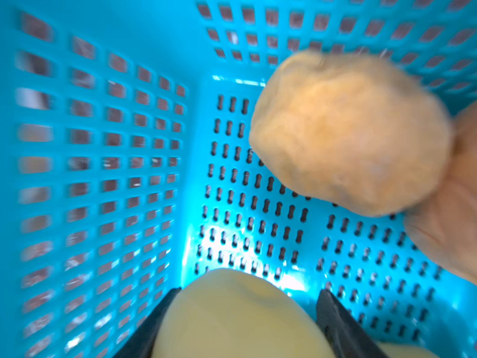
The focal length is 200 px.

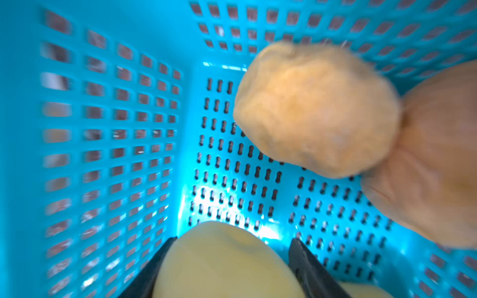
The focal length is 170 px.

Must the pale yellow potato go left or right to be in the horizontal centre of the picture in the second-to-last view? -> Left
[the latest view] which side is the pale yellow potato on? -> Right
